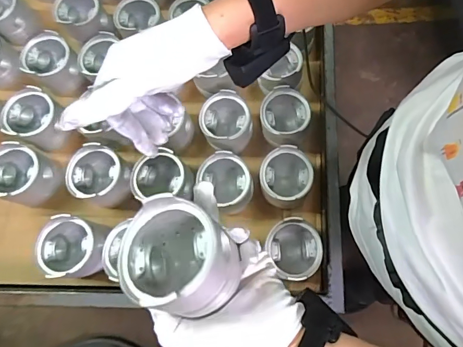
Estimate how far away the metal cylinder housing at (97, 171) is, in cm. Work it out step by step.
Opposite edges: (65, 175), (130, 175)
Actual span ≈ 10.8 cm
Span in the image = 130 - 65 = 65 px
Focal length ≈ 390 px
Distance = focal length · actual span / span in the image = 390 · 10.8 / 65 = 64.8 cm
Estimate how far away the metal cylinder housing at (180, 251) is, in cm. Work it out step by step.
Opposite edges: (202, 184), (201, 318)
Actual span ≈ 12.0 cm
Span in the image = √((202 - 201)² + (318 - 184)²) = 134 px
Distance = focal length · actual span / span in the image = 390 · 12.0 / 134 = 34.9 cm
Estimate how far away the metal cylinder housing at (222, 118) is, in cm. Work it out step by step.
Opposite edges: (225, 90), (225, 150)
Actual span ≈ 10.3 cm
Span in the image = 150 - 90 = 60 px
Distance = focal length · actual span / span in the image = 390 · 10.3 / 60 = 67.0 cm
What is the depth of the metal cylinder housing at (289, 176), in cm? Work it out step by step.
Opposite edges: (283, 145), (283, 208)
Actual span ≈ 10.5 cm
Span in the image = 208 - 145 = 63 px
Distance = focal length · actual span / span in the image = 390 · 10.5 / 63 = 65.0 cm
